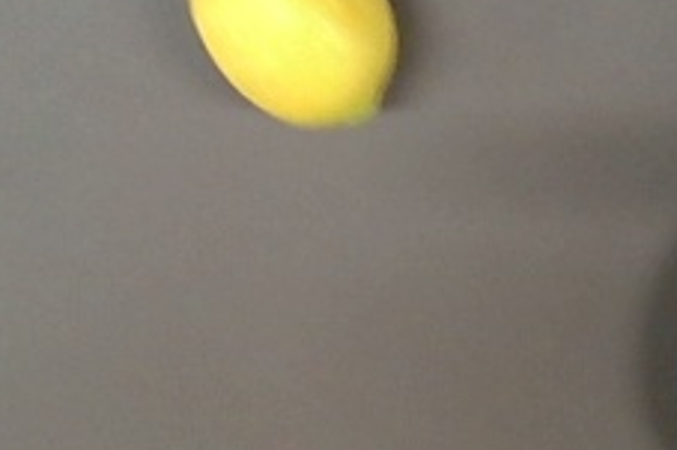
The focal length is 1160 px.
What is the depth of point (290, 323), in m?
0.498
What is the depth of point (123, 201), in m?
0.486
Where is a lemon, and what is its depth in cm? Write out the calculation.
Pixel: (290, 10)
Edge pixels: (195, 20), (395, 20)
Span in pixels = 395 − 195 = 200 px
True span ≈ 7.1 cm
Distance from the camera = focal length × true span ÷ span in pixels = 1160 × 7.1 ÷ 200 = 41.2 cm
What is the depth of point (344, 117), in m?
0.424
